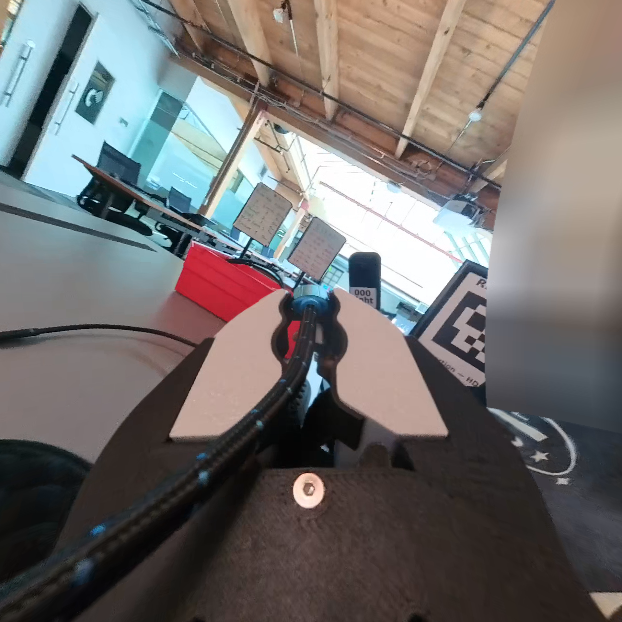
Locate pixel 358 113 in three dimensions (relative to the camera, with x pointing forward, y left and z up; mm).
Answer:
(3369, -609, 2553)

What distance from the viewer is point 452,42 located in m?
2.461

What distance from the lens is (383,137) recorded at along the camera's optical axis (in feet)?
13.560

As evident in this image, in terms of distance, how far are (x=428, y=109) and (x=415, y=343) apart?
4.348 meters

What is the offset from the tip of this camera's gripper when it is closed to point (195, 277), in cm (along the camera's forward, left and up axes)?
(35.6, 22.0, 5.5)

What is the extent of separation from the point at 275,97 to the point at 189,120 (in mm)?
1845

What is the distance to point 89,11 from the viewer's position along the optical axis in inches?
133.36

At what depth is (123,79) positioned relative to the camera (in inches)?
162.08

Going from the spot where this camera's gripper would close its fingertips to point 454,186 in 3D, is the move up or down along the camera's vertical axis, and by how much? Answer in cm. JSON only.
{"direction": "up", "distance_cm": 191.4}

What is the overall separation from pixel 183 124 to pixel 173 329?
6.161 metres

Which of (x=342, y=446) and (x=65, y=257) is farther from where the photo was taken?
(x=65, y=257)

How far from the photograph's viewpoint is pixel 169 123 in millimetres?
4786

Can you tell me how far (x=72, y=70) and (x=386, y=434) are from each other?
5.610 m

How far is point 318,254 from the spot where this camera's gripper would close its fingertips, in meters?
1.552

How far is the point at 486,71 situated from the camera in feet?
8.272

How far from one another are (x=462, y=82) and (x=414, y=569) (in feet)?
13.008

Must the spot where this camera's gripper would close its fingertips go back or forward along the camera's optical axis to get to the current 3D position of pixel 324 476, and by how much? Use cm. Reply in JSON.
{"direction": "back", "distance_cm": 9.2}

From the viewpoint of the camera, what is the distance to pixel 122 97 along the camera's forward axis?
425.1cm

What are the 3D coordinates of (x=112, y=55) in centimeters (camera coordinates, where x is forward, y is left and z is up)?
(382.2, 290.1, 374.1)

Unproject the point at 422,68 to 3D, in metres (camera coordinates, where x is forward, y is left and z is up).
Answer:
(2.845, -1.220, 2.647)

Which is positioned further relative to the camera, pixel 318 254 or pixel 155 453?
pixel 318 254

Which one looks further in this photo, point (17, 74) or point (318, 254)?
point (17, 74)

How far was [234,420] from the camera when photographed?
66mm

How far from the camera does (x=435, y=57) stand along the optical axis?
7.782 ft

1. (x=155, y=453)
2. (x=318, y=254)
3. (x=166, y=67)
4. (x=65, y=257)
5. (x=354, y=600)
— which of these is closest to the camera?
(x=354, y=600)

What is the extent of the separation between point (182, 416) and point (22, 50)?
5521 mm

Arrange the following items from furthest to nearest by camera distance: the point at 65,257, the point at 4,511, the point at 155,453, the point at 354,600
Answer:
the point at 65,257 → the point at 4,511 → the point at 155,453 → the point at 354,600
